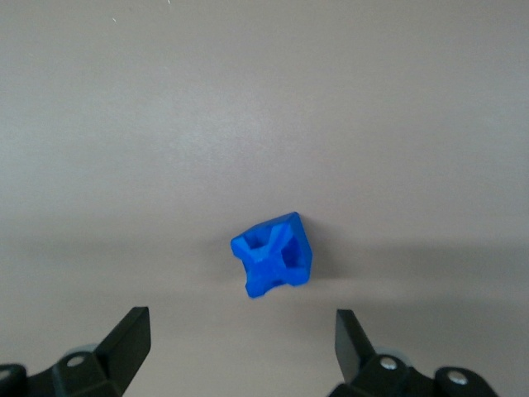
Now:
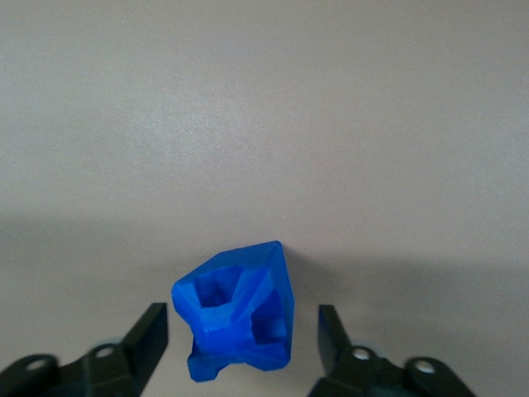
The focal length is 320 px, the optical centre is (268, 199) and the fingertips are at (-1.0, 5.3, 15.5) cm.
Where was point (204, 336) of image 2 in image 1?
[254, 265]
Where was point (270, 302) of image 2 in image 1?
[292, 243]
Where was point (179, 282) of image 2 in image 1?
[234, 239]
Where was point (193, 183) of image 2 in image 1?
[230, 177]
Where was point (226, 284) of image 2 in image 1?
[262, 237]
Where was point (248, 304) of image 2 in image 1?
[278, 245]
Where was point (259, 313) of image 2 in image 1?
[286, 250]
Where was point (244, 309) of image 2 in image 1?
[276, 248]
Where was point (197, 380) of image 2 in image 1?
[252, 297]
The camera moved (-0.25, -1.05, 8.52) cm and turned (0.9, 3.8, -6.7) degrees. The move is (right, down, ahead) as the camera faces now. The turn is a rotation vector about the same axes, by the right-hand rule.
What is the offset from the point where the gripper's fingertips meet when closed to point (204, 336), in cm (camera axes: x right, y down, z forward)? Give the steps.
In image 1: (254, 265)
Lens distortion: small
Without the rotation = (254, 265) rotated by (-0.9, -3.8, 6.7) degrees = (225, 267)
Disparity in y = 267 − 336 = -69 px
Pixels from centre = 267 − 199 = 68 px
Depth = (focal length × move down − pixels from centre × move ahead) / disparity = (320 × (-1.05) − 68 × 8.52) / (-69) = (-336 − 579.36) / (-69) = -915.36 / (-69) = 13.3 cm
Right of the camera = (x − centre x) × depth / focal length = (204 − 268) × 13.3 / 320 = -2.7 cm
Down from the camera = (y − centre y) × depth / focal length = (336 − 199) × 13.3 / 320 = 5.7 cm
Offset = (right, down, depth) − fingertips = (-2.7, 5.7, 13.3) − (-1.0, 5.3, 15.5) = (-1.7, 0.4, -2.2) cm
Is that point where the fingertips would close? yes
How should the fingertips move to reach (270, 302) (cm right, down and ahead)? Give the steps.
In image 1: (292, 243)
Lens distortion: small
Without the rotation = (292, 243) rotated by (-0.9, -3.8, 6.7) degrees = (265, 249)
Disparity in y = 249 − 302 = -53 px
Pixels from centre = 249 − 199 = 50 px
Depth = (focal length × move down − pixels from centre × move ahead) / disparity = (320 × (-1.05) − 50 × 8.52) / (-53) = (-336 − 426) / (-53) = -762 / (-53) = 14.4 cm
Right of the camera = (x − centre x) × depth / focal length = (270 − 268) × 14.4 / 320 = 0.1 cm
Down from the camera = (y − centre y) × depth / focal length = (302 − 199) × 14.4 / 320 = 4.6 cm
Offset = (right, down, depth) − fingertips = (0.1, 4.6, 14.4) − (-1.0, 5.3, 15.5) = (1.1, -0.7, -1.1) cm
Is that point where the fingertips would close? yes
